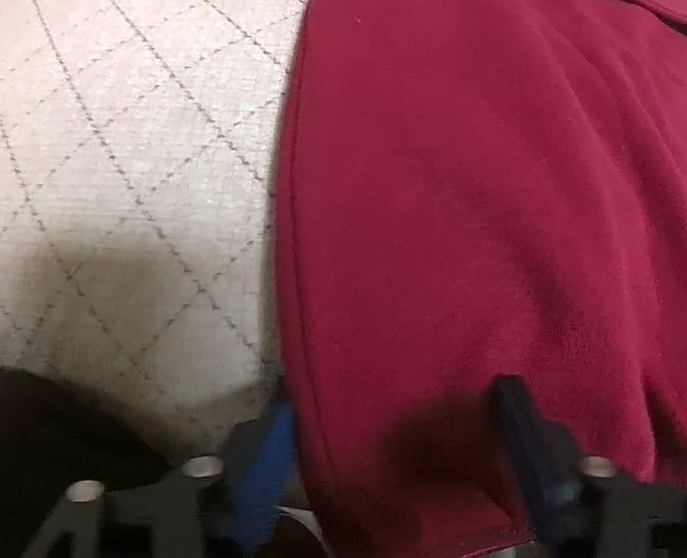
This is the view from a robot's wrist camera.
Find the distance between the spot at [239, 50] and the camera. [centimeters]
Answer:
14
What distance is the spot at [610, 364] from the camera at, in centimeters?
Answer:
11
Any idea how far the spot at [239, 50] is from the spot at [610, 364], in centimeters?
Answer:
17
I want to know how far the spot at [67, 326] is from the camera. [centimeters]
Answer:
10
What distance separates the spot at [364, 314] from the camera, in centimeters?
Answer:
11
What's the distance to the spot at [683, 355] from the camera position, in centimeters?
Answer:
12
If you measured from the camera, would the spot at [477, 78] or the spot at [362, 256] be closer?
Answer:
spot at [362, 256]
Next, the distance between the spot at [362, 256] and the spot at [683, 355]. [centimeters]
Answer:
12
